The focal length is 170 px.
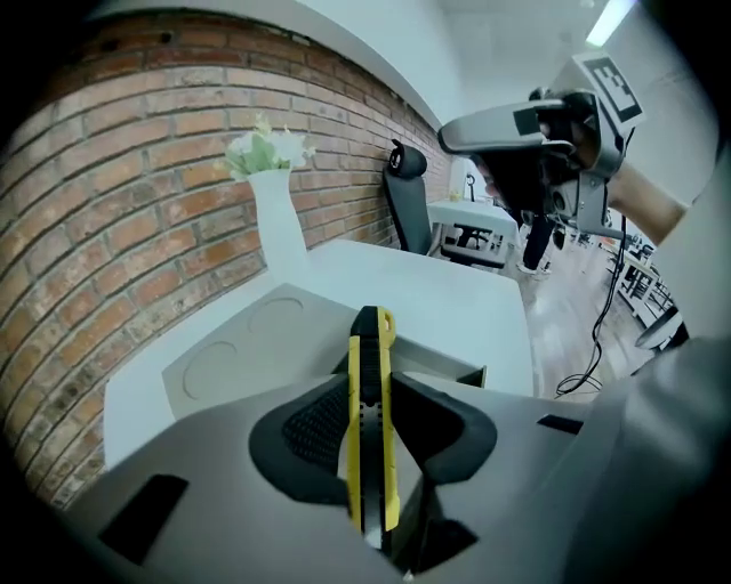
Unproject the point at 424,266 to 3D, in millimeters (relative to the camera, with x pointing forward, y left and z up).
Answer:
(423, -146, 63)

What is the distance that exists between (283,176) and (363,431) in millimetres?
361

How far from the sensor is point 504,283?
0.35 metres

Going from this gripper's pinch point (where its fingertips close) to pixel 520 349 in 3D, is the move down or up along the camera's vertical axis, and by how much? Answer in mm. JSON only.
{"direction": "down", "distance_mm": 38}

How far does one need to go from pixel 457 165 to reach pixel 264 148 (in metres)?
2.83

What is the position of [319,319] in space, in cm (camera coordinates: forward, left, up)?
(21.0, 6.0, -3.7)

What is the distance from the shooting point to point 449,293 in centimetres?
32.7

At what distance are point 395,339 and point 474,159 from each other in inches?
8.18

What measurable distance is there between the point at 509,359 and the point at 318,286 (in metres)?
0.37

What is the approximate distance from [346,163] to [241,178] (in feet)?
1.40

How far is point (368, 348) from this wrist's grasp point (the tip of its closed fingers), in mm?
16

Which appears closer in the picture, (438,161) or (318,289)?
(318,289)

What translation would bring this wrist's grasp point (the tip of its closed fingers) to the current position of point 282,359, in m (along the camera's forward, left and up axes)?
(0.052, 0.095, -0.019)

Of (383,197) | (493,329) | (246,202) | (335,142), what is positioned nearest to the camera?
(493,329)

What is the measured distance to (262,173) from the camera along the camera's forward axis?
8.92 inches

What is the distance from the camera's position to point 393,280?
14.71 inches

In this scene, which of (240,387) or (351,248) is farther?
(351,248)

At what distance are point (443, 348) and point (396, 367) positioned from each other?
0.08m

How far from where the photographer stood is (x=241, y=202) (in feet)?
1.04

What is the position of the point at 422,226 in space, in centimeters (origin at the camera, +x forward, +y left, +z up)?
(89.6, -30.4, 35.7)

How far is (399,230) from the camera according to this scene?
72.8cm

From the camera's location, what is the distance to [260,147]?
0.19m

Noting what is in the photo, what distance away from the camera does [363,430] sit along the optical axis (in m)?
0.09

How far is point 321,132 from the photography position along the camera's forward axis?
411 millimetres

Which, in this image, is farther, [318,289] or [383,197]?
[383,197]

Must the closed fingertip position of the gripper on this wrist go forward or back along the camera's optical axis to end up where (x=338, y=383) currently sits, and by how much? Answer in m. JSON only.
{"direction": "back", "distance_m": 0.018}

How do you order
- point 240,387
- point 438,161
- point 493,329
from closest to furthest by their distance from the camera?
point 240,387 → point 493,329 → point 438,161
